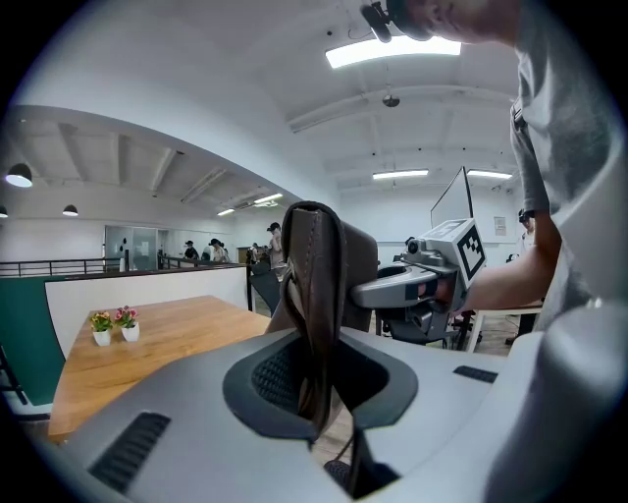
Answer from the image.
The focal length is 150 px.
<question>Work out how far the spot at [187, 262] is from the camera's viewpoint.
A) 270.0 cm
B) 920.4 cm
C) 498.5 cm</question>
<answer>A) 270.0 cm</answer>
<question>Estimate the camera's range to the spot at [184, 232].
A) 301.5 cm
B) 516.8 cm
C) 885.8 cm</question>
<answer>B) 516.8 cm</answer>
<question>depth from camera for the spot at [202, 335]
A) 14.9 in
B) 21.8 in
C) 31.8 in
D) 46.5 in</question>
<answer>B) 21.8 in</answer>
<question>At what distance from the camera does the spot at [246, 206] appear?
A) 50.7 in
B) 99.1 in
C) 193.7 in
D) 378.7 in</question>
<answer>C) 193.7 in</answer>
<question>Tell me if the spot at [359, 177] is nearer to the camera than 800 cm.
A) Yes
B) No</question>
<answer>A) Yes</answer>
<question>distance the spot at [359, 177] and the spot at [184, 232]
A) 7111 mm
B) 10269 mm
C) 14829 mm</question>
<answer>A) 7111 mm</answer>
